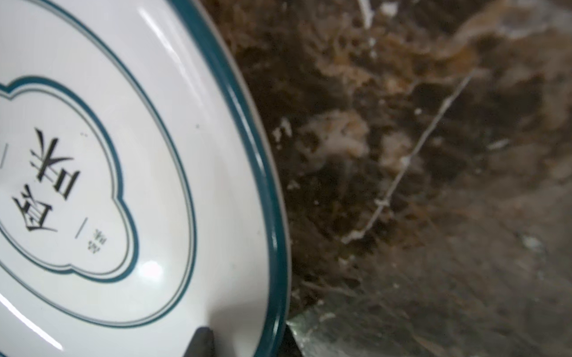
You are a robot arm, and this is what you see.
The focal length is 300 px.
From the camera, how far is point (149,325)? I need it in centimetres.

10.2 cm, roughly.

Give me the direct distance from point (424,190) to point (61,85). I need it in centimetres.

Just about 9.8 cm.

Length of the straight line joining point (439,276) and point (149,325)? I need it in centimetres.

I'd say 9.3 cm.

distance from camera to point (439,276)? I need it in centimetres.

Point (439,276) sits about 8.4 cm away.

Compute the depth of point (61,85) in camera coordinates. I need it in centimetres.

Roughly 7.4 cm.

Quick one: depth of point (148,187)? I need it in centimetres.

The depth is 8.1 cm.

